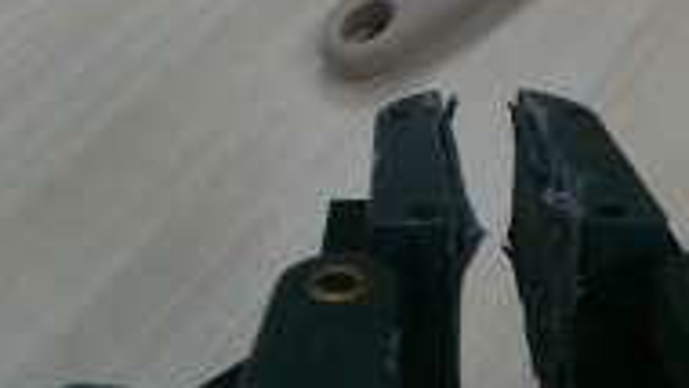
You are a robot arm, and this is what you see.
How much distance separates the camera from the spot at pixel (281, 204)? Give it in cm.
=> ~16.9 cm
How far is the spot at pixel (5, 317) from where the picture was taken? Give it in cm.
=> ~15.9 cm
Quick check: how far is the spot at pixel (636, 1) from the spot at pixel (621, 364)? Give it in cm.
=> ~14.1 cm
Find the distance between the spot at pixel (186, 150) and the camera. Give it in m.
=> ~0.174 m
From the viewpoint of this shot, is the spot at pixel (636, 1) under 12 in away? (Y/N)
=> Y
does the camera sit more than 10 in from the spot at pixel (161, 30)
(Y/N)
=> N
